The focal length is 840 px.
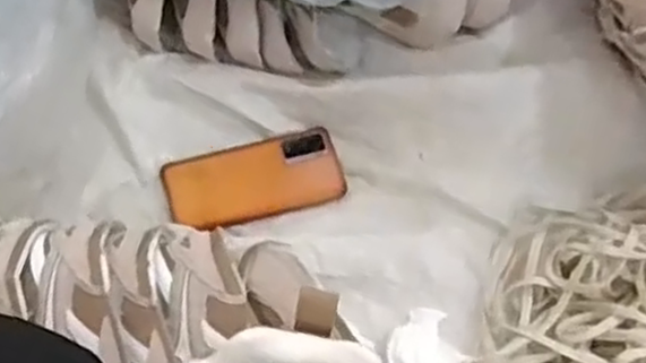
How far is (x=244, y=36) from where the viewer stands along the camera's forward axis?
0.808m

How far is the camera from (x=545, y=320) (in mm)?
708

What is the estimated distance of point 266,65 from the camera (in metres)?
0.821

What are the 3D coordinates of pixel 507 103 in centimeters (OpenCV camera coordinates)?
(16.8, -7.2, 78.7)

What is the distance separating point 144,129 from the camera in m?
0.802

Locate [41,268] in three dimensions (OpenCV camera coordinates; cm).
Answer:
(-20.3, 6.3, 59.3)

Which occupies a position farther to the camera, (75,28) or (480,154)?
(480,154)

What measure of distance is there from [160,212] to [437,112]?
0.275m

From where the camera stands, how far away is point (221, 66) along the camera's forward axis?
0.831 metres

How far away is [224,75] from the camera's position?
829 millimetres

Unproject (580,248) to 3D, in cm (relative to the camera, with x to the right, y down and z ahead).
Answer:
(21.1, 5.5, 71.0)

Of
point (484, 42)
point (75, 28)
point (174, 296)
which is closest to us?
point (174, 296)

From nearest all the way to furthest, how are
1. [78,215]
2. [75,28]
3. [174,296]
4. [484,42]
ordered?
[174,296] → [75,28] → [78,215] → [484,42]

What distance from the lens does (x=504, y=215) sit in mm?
770

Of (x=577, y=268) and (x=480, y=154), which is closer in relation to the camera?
(x=577, y=268)

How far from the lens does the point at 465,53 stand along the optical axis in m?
0.843

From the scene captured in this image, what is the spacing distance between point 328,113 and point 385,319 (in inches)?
8.26

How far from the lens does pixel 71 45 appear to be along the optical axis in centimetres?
68.4

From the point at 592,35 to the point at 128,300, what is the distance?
0.510 metres

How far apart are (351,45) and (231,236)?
25.5 cm

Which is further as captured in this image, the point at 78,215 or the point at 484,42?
the point at 484,42

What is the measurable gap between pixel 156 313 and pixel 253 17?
0.337 metres

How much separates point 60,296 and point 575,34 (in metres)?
0.538
